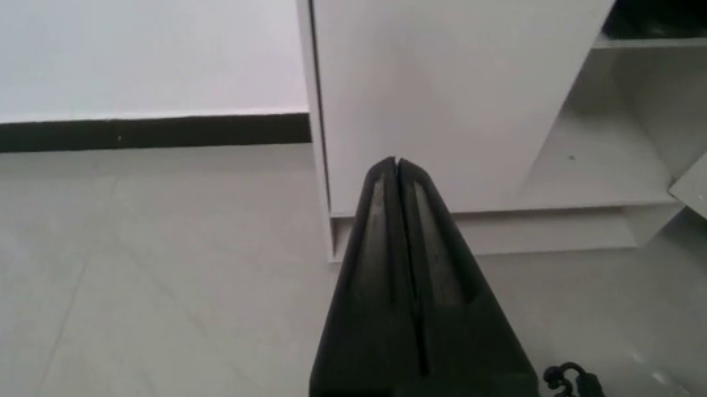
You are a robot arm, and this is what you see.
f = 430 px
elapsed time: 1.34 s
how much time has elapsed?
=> 1.34 seconds have elapsed.
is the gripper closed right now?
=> yes, it looks closed
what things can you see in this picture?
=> a white cabinet, tiled floor, wall with a dark baseboard, black gripper, small black object
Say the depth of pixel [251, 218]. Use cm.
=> 74.6 cm
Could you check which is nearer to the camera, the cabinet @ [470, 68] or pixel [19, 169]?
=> the cabinet @ [470, 68]
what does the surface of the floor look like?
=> it's pale and a bit shiny, with faint lines running across it.
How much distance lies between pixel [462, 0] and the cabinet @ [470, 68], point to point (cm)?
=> 7.1 cm
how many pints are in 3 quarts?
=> there are 6 pints in 3 quarts.
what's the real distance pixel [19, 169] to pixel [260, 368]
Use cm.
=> 61.2 cm
